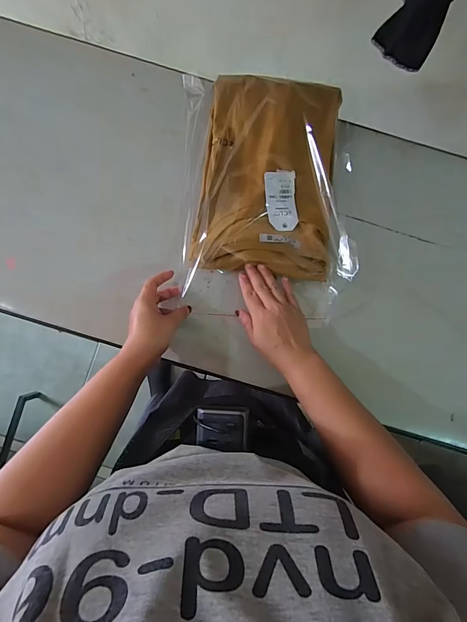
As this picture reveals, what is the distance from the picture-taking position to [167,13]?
999mm

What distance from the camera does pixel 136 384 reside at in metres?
0.413

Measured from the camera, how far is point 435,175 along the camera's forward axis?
57.5 cm

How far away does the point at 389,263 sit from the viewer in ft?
1.761

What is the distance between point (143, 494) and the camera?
24.8 cm

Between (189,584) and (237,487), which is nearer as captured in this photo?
(189,584)

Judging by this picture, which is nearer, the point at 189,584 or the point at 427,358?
the point at 189,584

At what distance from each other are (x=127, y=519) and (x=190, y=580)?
0.188 feet

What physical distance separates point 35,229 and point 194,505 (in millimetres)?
527

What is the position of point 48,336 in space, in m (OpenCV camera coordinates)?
(-0.643, 0.089, 1.206)

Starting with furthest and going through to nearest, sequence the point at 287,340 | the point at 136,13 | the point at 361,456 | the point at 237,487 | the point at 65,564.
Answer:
the point at 136,13 → the point at 287,340 → the point at 361,456 → the point at 237,487 → the point at 65,564

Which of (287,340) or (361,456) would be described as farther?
(287,340)

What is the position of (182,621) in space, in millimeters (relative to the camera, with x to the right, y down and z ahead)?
(-26, 161, 180)

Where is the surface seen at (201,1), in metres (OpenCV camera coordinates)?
(-0.086, -0.845, 0.946)

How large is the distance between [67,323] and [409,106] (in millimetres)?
1132

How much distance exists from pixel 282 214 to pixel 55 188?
1.260 ft

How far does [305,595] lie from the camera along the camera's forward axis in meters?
0.194

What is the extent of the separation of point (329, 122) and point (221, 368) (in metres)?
0.408

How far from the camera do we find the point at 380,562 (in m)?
0.220

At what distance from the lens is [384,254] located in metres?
0.537

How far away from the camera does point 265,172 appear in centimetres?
51.0

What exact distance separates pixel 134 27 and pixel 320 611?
1445 mm

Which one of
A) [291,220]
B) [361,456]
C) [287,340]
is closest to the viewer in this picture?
[361,456]
